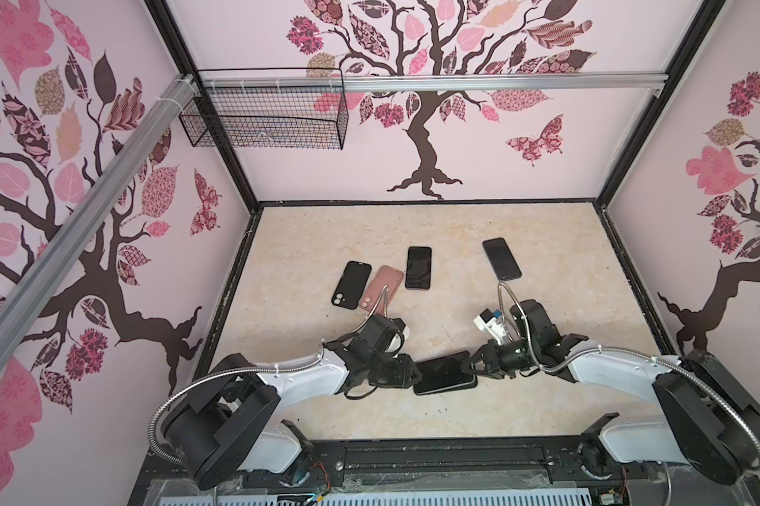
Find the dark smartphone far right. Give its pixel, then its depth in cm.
(505, 267), 106.5 cm
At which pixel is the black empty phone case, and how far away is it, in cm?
(350, 286), 102.9 cm
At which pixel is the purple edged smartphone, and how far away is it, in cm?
(419, 258), 107.9 cm
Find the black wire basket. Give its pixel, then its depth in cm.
(292, 117), 81.5 cm
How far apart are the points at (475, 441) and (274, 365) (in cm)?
49.9
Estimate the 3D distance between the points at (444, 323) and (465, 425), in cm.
24.4
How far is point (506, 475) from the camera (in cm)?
73.9
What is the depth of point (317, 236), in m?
1.147
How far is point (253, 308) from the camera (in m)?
0.986
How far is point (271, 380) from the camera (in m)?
0.477
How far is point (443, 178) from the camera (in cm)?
122.5
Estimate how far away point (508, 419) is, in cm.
81.6
